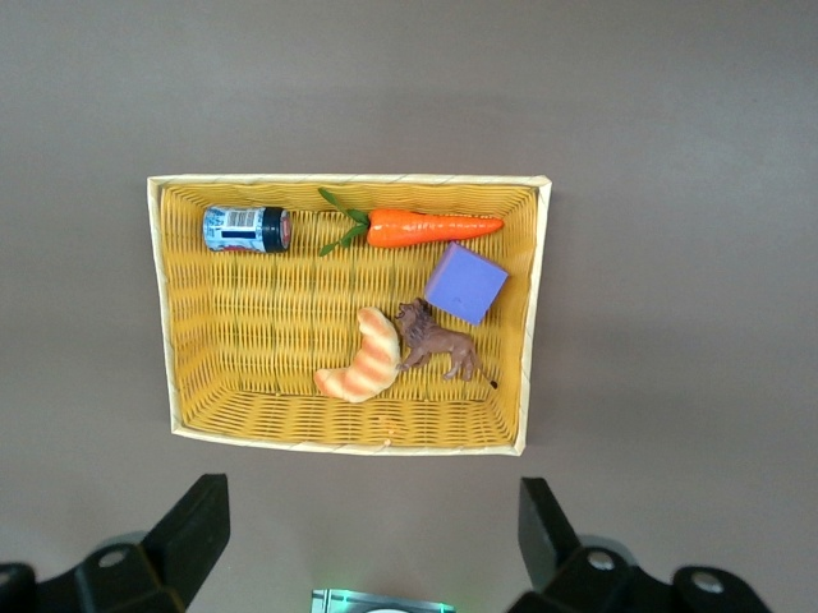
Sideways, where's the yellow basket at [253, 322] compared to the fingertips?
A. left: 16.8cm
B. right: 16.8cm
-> A
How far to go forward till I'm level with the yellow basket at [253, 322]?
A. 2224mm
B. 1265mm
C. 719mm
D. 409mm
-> D
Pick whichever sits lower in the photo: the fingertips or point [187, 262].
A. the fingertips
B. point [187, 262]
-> A
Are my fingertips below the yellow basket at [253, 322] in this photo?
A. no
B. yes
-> B
